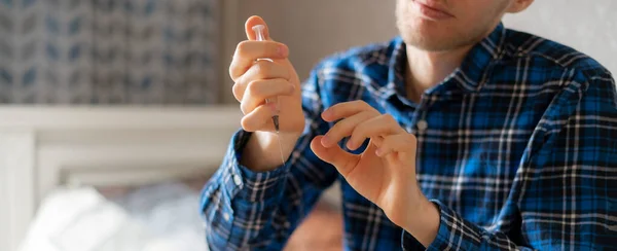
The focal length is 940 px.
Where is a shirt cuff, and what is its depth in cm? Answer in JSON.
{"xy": [249, 177], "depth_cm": 106.4}
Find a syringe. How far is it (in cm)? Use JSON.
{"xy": [267, 101], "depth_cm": 93.1}
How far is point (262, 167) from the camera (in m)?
1.07
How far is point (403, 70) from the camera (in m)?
1.15
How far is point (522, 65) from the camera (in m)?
1.05
